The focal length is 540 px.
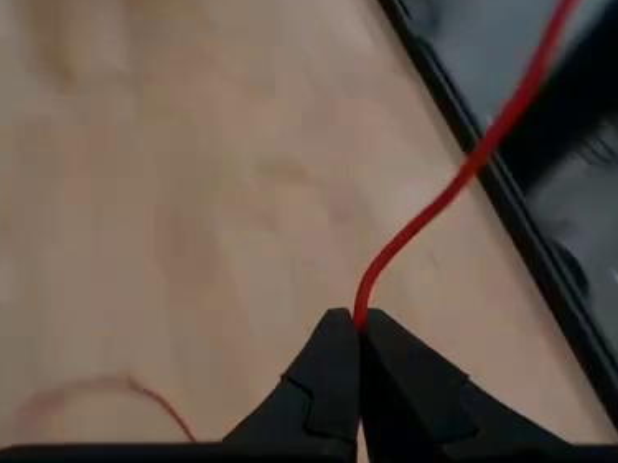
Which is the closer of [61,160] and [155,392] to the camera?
[155,392]

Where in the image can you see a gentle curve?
(510, 117)

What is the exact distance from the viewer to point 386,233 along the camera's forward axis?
1.410ft

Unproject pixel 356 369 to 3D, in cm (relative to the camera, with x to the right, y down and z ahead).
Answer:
(0.7, 2.0, 7.7)

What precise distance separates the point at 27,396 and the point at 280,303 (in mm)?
159

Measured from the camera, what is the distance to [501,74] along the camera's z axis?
2.27 m

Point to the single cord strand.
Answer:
[358,313]

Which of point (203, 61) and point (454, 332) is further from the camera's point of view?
point (203, 61)

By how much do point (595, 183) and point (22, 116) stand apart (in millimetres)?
2019

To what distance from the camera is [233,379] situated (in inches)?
12.66

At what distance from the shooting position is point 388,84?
0.55 meters

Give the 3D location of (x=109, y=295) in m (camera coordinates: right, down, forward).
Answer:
(-0.123, 0.040, 0.328)

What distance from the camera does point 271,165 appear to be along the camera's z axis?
1.420 feet

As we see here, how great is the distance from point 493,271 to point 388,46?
0.938ft

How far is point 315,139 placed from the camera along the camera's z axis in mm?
467

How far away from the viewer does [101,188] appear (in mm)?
371

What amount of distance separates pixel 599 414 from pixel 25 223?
42.2cm

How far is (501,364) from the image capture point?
39.0cm

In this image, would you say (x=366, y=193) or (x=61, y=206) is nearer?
(x=61, y=206)
